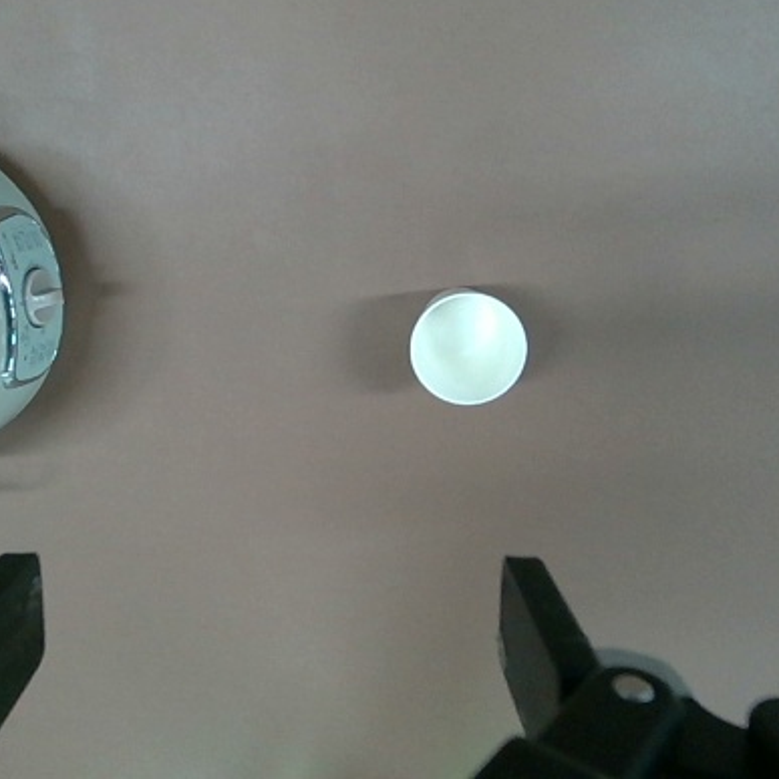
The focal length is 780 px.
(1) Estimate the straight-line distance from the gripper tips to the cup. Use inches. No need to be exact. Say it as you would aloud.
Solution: Sixteen inches.
